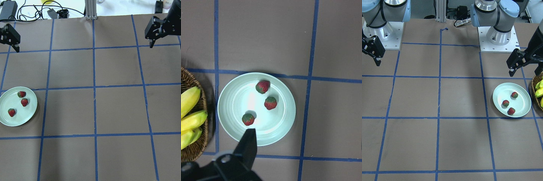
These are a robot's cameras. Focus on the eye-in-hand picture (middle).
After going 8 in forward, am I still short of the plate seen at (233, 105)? yes
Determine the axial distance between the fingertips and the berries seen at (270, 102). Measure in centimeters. 27.4
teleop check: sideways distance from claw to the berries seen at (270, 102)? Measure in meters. 0.082 left
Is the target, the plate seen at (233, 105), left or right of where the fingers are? left
